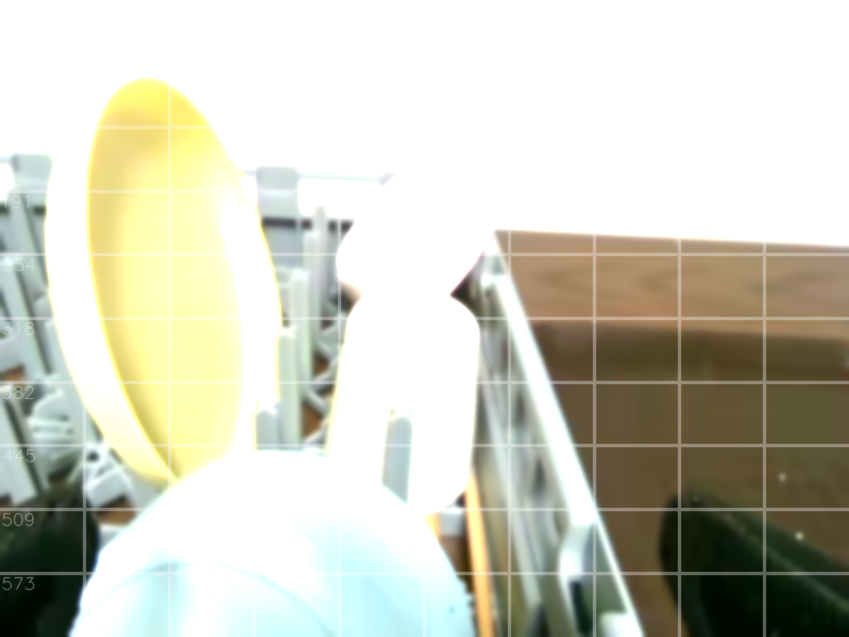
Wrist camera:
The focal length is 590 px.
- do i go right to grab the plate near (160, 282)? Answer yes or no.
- No.
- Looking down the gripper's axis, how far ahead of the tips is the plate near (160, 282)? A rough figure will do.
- The plate near (160, 282) is 19 cm ahead.
